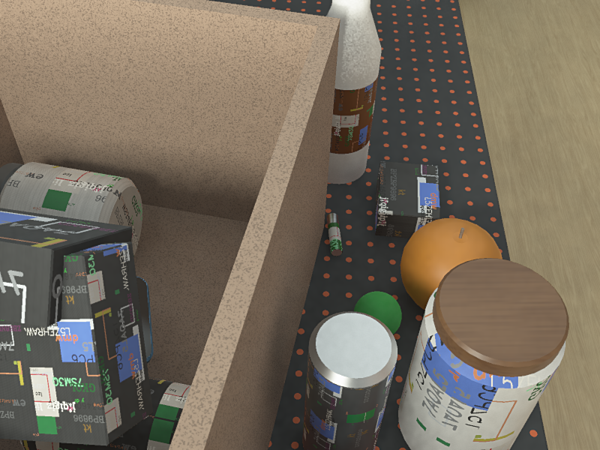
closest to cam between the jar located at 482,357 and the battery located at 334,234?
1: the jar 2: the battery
1
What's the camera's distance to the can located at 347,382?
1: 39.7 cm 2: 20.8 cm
1
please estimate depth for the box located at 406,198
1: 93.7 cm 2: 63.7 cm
2
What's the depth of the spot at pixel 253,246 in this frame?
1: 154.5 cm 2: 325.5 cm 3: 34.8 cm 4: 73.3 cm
3
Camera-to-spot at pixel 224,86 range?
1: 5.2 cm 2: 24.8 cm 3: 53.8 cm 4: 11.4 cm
3
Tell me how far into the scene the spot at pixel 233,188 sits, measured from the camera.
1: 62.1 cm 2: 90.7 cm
1
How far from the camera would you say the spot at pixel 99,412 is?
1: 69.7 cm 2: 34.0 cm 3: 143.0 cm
2
